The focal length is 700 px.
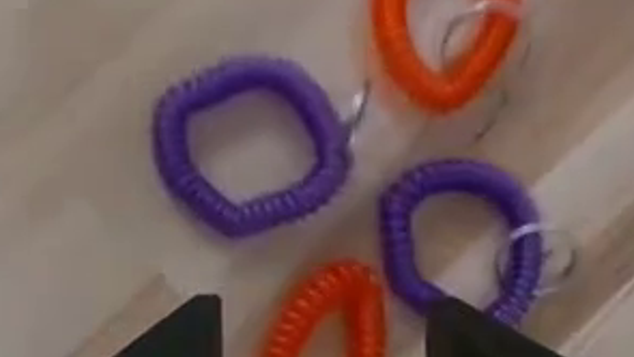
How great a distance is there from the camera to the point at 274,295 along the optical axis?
7.58 inches

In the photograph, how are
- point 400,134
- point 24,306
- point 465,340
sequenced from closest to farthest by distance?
1. point 465,340
2. point 24,306
3. point 400,134

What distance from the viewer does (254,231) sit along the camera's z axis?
0.188 m

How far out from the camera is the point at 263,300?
7.55 inches

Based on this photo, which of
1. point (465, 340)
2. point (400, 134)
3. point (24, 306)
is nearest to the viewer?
point (465, 340)

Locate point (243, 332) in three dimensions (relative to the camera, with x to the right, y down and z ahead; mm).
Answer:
(-21, 43, 191)

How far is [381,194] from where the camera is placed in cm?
19.9

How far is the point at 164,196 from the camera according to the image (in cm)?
18.5

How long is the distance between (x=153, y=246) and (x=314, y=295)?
4.6cm

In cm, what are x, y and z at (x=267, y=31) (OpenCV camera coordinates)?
(-1.4, -4.0, 19.1)

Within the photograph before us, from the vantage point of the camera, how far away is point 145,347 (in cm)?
8.1

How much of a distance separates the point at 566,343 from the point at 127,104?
0.147 metres

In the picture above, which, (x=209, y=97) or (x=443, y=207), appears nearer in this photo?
(x=209, y=97)

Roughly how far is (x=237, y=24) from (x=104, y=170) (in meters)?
0.053

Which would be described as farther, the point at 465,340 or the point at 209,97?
the point at 209,97

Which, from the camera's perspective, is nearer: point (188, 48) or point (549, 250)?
point (188, 48)

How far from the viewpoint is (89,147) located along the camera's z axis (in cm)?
18.0

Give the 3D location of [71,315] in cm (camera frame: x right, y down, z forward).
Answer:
(-6.6, 3.6, 18.0)

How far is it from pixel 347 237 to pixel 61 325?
81mm

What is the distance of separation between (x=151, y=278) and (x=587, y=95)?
0.138 metres

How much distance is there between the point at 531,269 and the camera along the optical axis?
203mm

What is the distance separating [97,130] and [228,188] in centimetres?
3.8

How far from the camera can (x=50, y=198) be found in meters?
0.178
